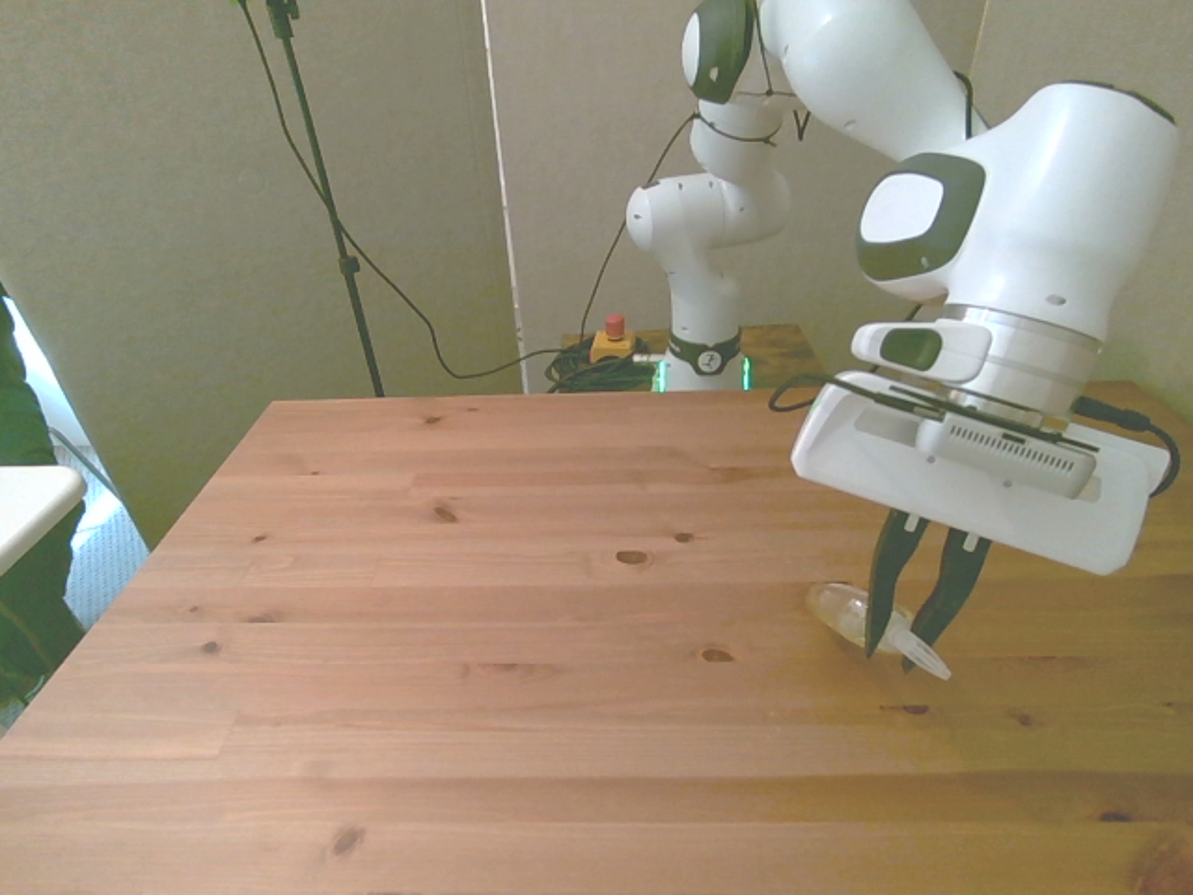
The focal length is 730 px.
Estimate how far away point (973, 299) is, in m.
0.414
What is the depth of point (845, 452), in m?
0.450
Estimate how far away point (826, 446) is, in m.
0.452
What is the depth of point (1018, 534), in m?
0.431
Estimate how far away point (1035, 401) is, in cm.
39.8
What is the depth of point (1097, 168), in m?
0.376
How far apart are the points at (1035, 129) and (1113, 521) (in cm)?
22.4
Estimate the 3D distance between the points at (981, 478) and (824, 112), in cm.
35.7
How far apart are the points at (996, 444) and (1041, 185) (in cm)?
14.4
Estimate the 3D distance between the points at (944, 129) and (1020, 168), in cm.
21.6
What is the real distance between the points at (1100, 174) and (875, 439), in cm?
17.6
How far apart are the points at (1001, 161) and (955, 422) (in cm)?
15.1
